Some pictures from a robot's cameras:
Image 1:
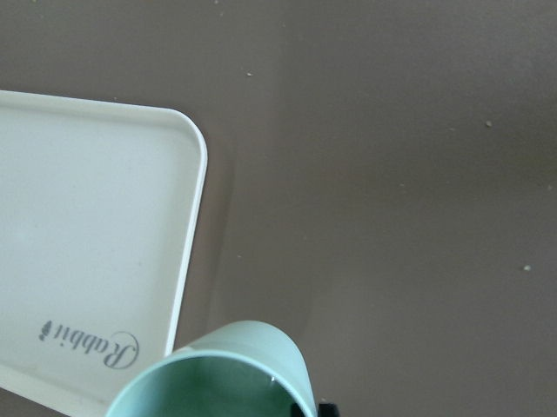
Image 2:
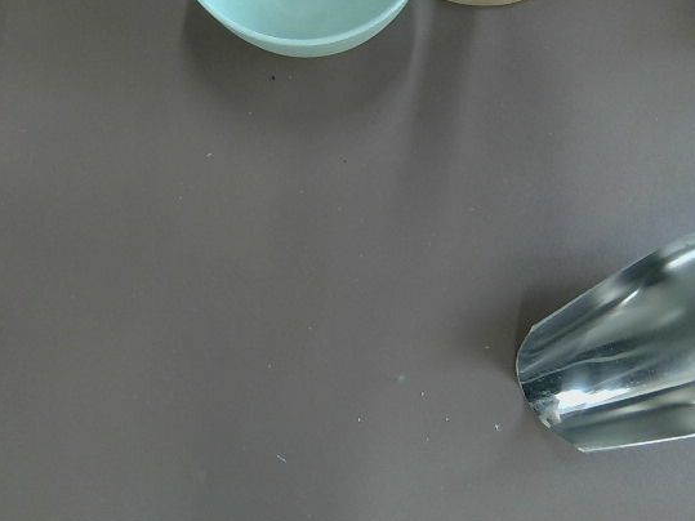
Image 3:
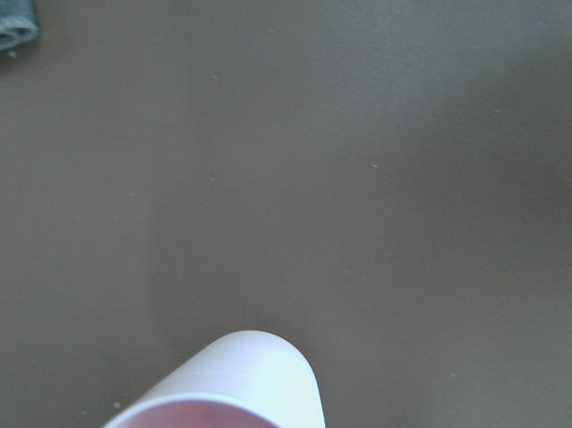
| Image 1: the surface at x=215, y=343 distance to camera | 0.211 m |
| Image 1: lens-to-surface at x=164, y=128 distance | 0.286 m |
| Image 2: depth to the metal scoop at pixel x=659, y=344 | 0.309 m |
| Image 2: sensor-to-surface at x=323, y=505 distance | 0.327 m |
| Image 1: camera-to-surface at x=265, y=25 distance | 0.272 m |
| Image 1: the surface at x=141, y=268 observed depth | 0.283 m |
